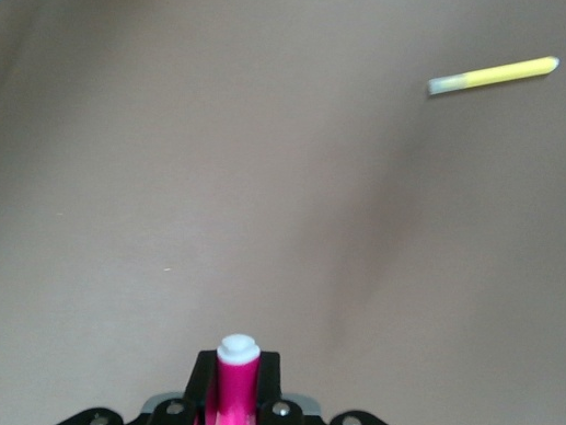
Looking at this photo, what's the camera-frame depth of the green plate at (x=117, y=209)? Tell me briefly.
I don't see a green plate.

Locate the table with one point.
(x=244, y=200)

